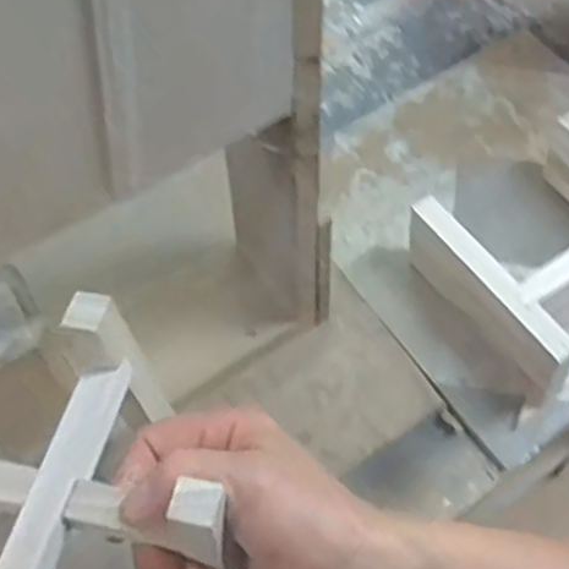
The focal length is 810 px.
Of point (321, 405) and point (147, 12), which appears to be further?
point (321, 405)

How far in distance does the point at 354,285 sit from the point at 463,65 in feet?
0.835

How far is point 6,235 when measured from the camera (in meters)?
0.333

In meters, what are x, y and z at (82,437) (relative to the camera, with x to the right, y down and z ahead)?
(-0.094, 0.071, 0.396)

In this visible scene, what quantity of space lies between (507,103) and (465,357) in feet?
0.828

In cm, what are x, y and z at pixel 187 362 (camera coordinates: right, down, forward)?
(-6.5, 5.2, 56.1)

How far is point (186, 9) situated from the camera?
295 mm

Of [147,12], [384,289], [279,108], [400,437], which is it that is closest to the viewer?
[147,12]

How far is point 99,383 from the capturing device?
1.336 ft

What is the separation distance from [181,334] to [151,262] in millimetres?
78

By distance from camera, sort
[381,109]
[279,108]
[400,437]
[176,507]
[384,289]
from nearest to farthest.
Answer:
[176,507], [279,108], [400,437], [384,289], [381,109]

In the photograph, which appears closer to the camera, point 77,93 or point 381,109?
point 77,93

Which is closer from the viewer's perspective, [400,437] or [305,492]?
[305,492]

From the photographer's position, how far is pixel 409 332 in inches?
23.92

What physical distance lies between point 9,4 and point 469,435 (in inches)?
16.96

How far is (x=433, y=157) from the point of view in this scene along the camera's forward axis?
0.679 m

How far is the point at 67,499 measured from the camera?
14.84 inches

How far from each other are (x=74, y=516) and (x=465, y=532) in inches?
6.98

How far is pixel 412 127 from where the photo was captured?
27.39 inches

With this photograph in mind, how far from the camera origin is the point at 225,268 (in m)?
0.591

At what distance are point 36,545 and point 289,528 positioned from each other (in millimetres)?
108

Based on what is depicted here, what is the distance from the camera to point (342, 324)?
23.73 inches

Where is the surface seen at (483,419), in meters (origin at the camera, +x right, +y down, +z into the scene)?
(0.142, 0.095, 0.575)
